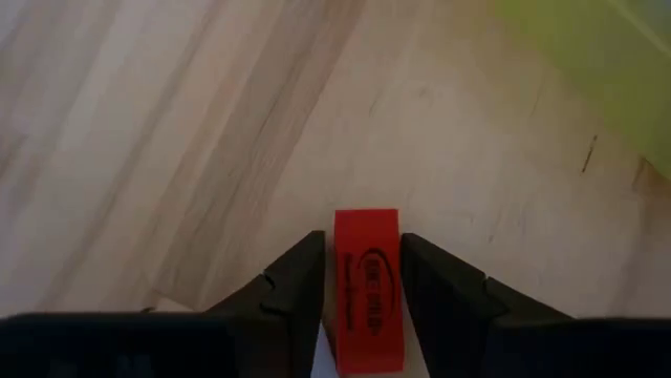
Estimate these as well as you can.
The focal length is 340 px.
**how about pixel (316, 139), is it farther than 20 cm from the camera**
no

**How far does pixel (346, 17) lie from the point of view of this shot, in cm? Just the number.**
12.1

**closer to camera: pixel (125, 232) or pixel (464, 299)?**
pixel (464, 299)

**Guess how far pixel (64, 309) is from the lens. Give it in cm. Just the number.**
11.0

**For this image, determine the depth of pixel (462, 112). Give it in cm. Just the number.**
11.7

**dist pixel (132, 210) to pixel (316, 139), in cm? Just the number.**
6.7

